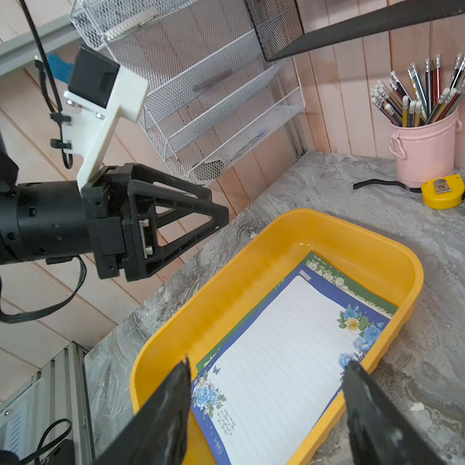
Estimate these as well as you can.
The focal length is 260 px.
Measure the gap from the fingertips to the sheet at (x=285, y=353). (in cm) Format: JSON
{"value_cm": 27.6}
